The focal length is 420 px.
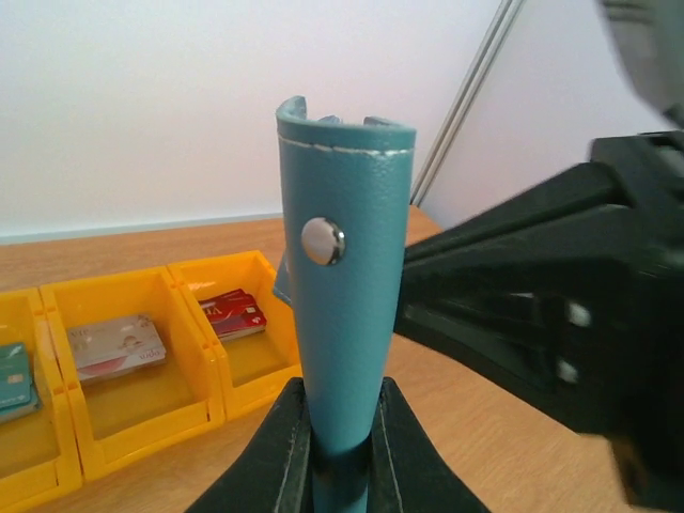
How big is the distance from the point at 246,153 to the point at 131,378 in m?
0.39

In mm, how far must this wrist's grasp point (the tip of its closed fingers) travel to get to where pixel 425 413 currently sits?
469

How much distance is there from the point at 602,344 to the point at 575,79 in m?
0.78

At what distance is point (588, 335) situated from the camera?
0.334ft

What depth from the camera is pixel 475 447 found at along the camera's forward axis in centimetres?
50.3

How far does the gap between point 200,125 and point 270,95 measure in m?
0.12

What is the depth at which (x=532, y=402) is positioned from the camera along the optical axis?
12.0 centimetres

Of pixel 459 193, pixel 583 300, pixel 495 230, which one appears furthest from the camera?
pixel 459 193

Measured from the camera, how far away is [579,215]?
10.6 centimetres

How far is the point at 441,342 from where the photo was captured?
0.426 feet

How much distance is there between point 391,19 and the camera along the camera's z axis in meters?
0.66

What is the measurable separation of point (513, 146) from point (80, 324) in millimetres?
776

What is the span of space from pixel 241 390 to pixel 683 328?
0.39 m

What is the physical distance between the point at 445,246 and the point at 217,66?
53.5cm

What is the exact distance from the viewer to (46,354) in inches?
13.60

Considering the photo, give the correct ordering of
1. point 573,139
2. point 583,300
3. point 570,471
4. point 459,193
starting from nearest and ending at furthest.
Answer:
point 583,300 < point 570,471 < point 573,139 < point 459,193

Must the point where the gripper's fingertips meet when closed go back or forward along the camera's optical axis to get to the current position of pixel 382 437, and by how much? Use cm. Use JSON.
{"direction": "back", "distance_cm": 2.9}

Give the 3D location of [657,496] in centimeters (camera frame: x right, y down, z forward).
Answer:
(7.4, 5.6, 9.7)

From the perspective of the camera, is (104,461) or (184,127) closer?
(104,461)

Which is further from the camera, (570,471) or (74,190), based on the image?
(74,190)

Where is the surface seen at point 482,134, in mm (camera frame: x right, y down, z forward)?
(298, -247, 864)

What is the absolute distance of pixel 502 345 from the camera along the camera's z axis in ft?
0.42

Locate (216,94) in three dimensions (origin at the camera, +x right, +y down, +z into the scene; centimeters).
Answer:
(-17.1, -22.2, 58.2)

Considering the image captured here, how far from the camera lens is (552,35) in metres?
0.73

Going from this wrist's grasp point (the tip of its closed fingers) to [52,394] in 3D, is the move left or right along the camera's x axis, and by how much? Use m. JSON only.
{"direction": "left", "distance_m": 0.223}

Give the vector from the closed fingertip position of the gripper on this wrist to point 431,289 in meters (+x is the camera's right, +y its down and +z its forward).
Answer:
(0.026, -0.024, 0.024)

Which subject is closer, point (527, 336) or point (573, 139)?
point (527, 336)
